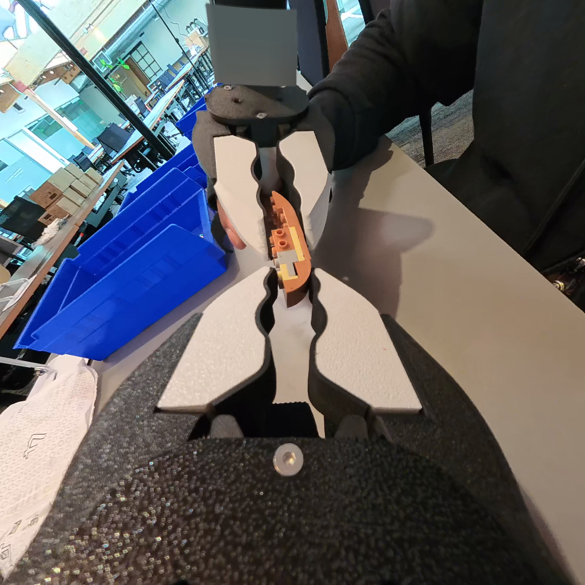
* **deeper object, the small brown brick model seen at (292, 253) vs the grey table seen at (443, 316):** The grey table.
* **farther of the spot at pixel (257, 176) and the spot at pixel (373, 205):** The spot at pixel (373, 205).
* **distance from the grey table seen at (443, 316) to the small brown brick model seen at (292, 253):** 13.5 cm.
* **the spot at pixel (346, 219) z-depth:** 29.5 cm.
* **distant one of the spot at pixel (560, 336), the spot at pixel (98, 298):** The spot at pixel (98, 298).
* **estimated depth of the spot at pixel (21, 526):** 25.2 cm.
